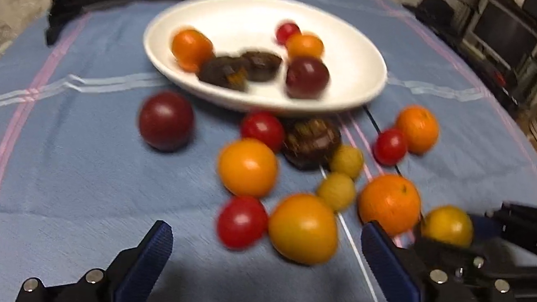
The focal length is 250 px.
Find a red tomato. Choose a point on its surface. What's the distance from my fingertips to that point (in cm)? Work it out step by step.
Where the fingertips would meet: pixel (265, 222), depth ≈ 13.1 cm
Red tomato: pixel (243, 218), depth ≈ 12.8 cm
Forward = object depth - fingertip depth = 12.8 - 13.1 = -0.3 cm
Right of the fingertips ≈ -1.1 cm
Down from the fingertips ≈ -0.3 cm
Straight-line distance = sqrt(forward^2 + right^2 + down^2) = sqrt((-0.3)^2 + (-1.1)^2 + (-0.3)^2) = 1.2 cm
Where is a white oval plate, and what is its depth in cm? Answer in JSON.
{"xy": [241, 22], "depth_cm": 30.6}
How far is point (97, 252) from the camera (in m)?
0.119
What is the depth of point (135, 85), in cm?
21.4
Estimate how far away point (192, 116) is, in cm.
17.0
